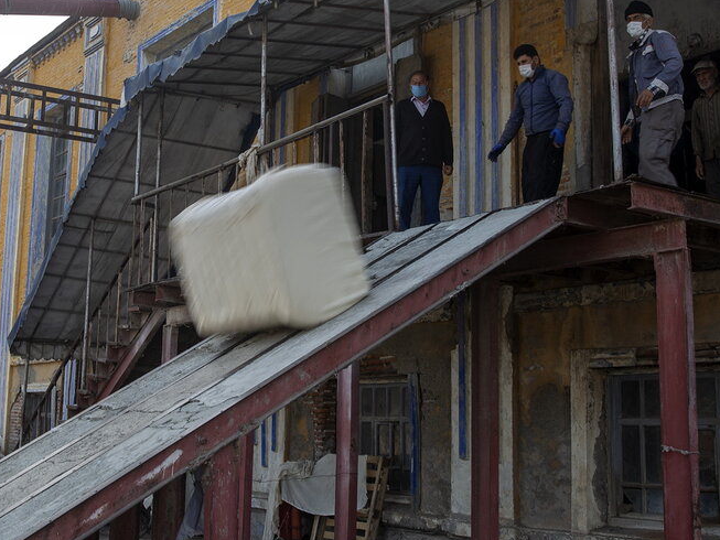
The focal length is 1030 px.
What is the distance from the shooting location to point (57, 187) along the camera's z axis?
16245 millimetres

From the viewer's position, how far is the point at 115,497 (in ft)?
12.6

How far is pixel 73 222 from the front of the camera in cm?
1092

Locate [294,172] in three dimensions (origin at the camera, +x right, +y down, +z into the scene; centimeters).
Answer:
(-32, -48, 508)

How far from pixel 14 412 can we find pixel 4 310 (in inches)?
74.9

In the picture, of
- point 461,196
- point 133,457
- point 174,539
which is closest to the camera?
point 133,457

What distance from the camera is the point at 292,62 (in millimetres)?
10346

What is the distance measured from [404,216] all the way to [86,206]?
394 centimetres

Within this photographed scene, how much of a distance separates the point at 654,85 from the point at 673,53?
0.81 feet

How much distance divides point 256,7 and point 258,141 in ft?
3.61

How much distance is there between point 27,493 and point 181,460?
0.78 metres

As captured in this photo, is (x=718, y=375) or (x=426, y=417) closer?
(x=718, y=375)

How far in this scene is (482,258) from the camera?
213 inches

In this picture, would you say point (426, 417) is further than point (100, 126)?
No

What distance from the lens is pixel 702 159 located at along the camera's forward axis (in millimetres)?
7853

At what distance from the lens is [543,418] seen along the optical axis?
8.26 metres

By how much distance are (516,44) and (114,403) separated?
4.84 meters

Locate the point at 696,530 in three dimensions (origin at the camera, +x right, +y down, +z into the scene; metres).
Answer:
(1.72, 1.34, 5.49)

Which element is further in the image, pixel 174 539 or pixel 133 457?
pixel 174 539

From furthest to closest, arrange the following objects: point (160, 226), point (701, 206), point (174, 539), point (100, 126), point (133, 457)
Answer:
1. point (100, 126)
2. point (160, 226)
3. point (701, 206)
4. point (174, 539)
5. point (133, 457)

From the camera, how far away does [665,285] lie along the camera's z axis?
587 cm

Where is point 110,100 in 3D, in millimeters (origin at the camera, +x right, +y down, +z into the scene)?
(-3446, -2340, 13988)

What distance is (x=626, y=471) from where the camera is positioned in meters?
7.95
